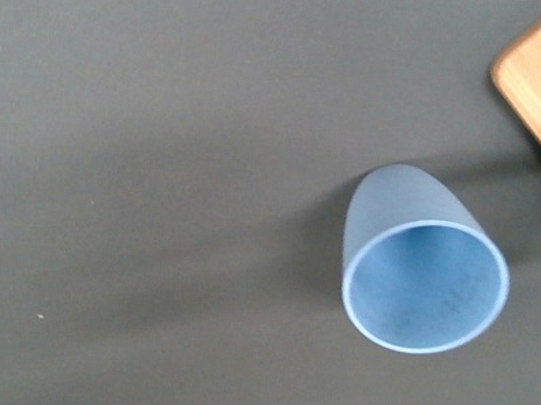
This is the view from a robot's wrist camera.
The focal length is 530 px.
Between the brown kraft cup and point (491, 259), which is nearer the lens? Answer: I can't tell, because I don't see any brown kraft cup.
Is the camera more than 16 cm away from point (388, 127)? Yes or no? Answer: yes
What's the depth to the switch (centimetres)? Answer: I can't spot any switch.
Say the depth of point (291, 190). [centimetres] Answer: About 34.7 cm from the camera.
